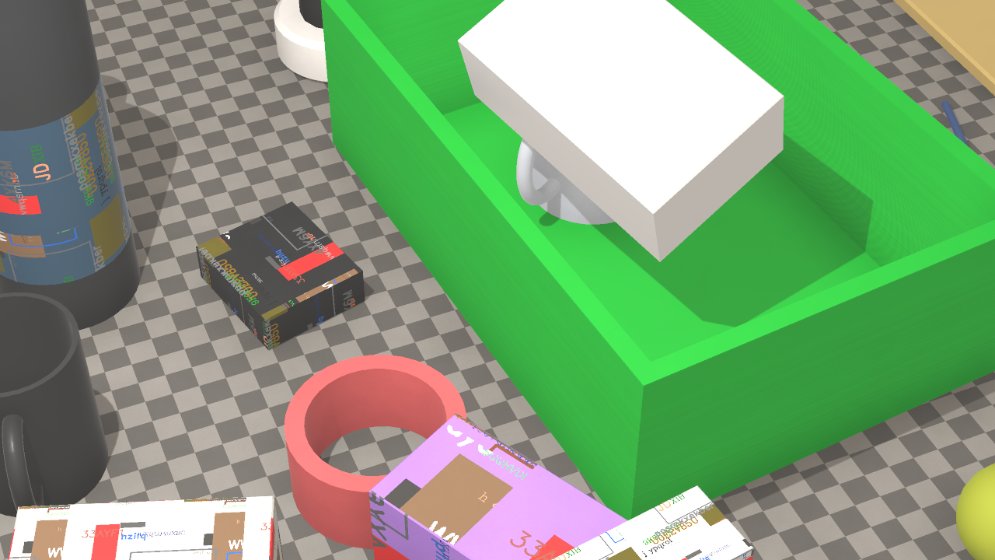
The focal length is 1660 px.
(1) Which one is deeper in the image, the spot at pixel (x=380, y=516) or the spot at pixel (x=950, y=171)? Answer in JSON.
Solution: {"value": "spot at pixel (x=950, y=171)"}
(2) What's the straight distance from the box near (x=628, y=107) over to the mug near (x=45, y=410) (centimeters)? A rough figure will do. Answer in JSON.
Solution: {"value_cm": 35}
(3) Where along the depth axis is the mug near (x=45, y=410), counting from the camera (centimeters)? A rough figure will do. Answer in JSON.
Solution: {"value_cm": 85}
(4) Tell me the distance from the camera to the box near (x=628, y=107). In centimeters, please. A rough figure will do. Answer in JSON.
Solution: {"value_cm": 91}
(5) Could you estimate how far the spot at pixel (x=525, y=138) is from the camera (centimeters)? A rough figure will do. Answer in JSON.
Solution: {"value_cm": 98}
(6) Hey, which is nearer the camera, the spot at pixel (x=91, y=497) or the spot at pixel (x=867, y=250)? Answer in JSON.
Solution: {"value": "spot at pixel (x=91, y=497)"}
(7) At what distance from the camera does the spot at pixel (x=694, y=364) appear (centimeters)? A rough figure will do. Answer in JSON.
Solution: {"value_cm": 82}
